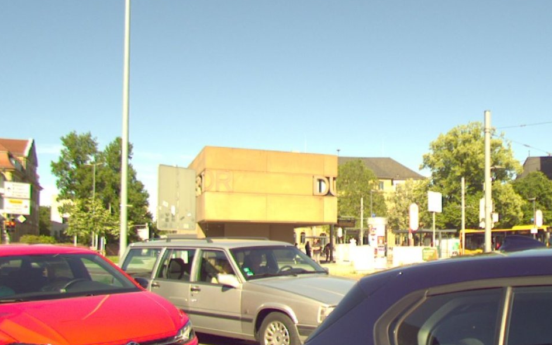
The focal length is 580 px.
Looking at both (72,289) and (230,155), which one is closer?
(72,289)

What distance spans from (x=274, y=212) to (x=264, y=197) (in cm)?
120

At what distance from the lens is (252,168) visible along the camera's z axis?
39438mm

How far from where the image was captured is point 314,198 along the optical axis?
40340 millimetres

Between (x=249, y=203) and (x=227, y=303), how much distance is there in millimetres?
31861

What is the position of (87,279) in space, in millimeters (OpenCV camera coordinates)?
(-2101, 1186, 6878)

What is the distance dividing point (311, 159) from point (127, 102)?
24.2 metres

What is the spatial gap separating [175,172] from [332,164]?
2627 centimetres

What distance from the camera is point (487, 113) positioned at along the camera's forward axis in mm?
24780

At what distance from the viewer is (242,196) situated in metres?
39.1

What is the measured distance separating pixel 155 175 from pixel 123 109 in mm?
3162

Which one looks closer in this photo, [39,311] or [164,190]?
[39,311]

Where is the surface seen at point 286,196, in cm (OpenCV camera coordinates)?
(76, 159, 3984)

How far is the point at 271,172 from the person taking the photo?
3977cm

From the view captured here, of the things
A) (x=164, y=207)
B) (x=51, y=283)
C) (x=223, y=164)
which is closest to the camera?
(x=51, y=283)

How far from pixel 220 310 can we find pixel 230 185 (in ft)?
105

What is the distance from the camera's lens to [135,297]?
5.46 metres

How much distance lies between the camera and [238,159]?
129 ft

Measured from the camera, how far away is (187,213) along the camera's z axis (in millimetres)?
15718

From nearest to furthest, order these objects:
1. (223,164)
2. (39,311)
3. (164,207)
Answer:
(39,311), (164,207), (223,164)

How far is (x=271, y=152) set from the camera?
40.2m

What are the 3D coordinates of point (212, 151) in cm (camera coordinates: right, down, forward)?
(-397, -128, 3898)

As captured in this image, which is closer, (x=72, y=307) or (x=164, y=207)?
(x=72, y=307)
